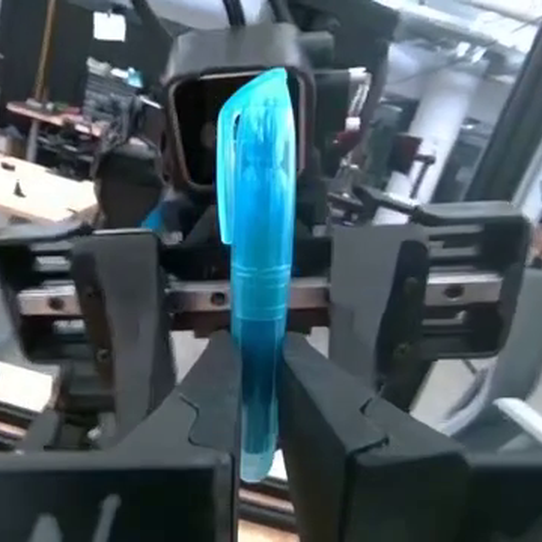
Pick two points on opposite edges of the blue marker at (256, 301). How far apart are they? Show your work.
Actual size ≈ 8.5 cm
Edges: (256, 79), (256, 481)
Size in the image = 481 − 79 = 402 px
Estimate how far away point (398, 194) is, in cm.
409.3
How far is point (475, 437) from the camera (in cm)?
156.7
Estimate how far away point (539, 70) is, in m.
0.44
